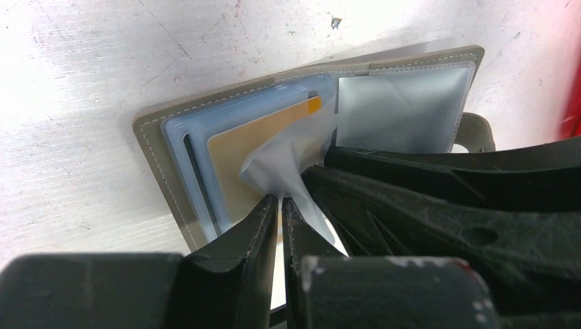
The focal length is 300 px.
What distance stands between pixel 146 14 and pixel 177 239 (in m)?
0.109

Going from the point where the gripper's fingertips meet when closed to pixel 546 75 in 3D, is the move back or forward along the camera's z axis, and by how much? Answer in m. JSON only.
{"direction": "forward", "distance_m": 0.069}

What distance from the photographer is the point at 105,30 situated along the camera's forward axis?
92 mm

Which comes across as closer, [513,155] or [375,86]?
[513,155]

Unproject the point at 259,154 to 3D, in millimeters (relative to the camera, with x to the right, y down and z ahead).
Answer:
(-14, -6, 138)

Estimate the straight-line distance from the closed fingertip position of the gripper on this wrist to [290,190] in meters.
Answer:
0.008

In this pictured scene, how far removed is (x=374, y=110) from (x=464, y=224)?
7.0 cm

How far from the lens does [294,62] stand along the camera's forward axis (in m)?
0.126

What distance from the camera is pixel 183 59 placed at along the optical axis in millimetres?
106

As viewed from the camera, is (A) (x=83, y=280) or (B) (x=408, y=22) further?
(B) (x=408, y=22)

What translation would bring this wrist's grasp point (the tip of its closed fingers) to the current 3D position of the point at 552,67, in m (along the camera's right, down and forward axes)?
(0.199, -0.091, 0.066)

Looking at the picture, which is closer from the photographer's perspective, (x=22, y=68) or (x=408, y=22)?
(x=22, y=68)

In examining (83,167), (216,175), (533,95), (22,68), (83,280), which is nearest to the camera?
(83,280)

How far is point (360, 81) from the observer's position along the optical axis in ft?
0.459

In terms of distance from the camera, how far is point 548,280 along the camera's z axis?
0.071m

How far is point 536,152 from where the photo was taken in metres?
0.111

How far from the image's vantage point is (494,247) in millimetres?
83

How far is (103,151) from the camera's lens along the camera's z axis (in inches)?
4.47

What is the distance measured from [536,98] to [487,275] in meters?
0.222

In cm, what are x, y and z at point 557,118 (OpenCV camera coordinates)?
(24.8, -4.6, 27.0)

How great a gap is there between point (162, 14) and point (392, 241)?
0.382 feet

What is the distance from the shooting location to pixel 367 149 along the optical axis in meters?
0.160

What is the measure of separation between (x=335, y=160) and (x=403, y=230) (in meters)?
0.056

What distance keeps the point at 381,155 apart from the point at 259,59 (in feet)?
0.229

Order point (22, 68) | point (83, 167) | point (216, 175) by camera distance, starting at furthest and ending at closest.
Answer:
point (216, 175), point (83, 167), point (22, 68)

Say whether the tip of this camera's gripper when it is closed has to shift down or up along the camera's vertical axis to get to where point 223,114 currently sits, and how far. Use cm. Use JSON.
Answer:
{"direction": "up", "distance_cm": 3.9}

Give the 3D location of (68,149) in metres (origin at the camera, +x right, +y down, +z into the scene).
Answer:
(-0.081, -0.007, 0.108)
